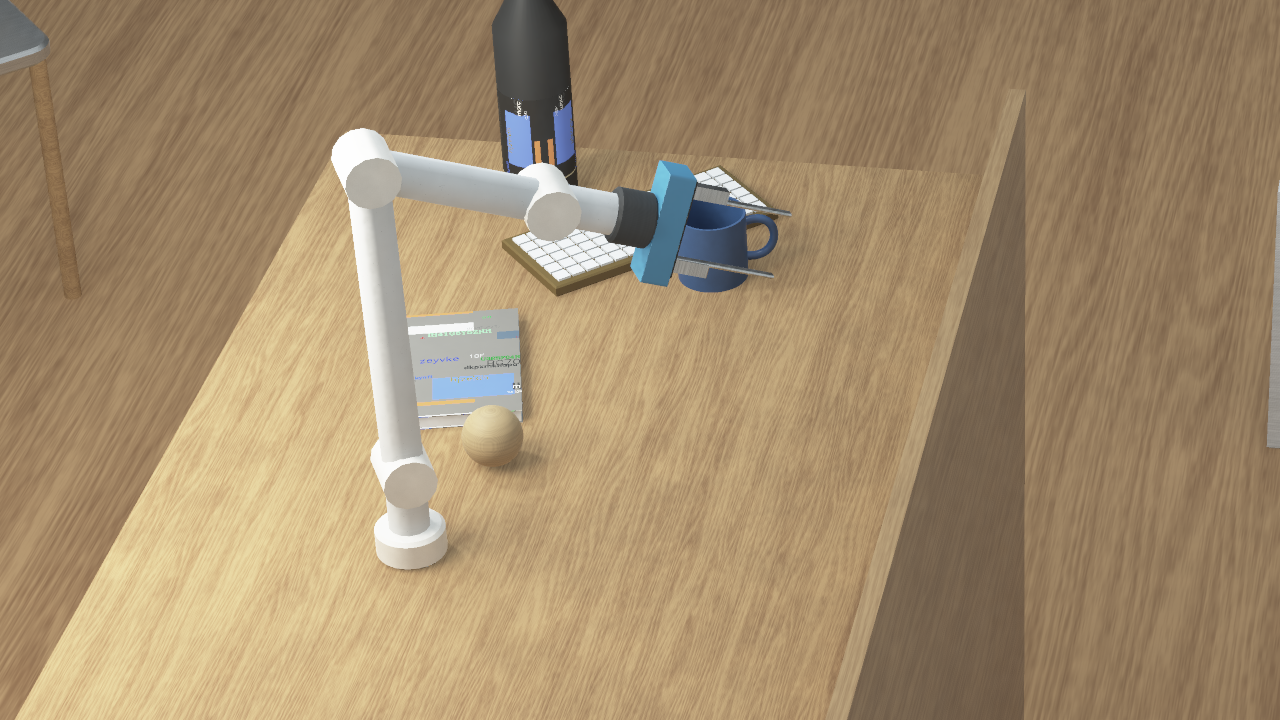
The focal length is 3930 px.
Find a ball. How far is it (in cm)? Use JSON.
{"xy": [492, 435], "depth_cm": 419.9}
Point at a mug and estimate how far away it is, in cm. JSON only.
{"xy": [721, 243], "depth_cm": 448.0}
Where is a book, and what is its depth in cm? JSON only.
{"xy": [465, 364], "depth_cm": 438.4}
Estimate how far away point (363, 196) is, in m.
3.843
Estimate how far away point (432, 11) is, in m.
7.070
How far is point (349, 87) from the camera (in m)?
6.850
